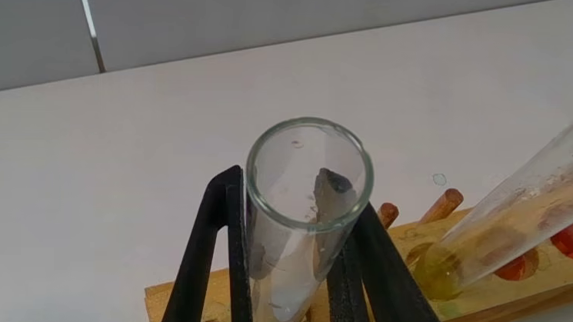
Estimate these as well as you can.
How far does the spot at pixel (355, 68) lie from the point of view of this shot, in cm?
About 36.1 cm from the camera.

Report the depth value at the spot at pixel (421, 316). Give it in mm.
Estimated at 84 mm.

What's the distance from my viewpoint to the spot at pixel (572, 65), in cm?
The depth is 38.9 cm.

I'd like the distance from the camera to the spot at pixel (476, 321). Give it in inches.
Somewhere near 9.9 in.

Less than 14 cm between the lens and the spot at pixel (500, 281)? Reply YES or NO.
NO.

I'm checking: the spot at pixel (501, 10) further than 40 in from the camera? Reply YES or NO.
NO.

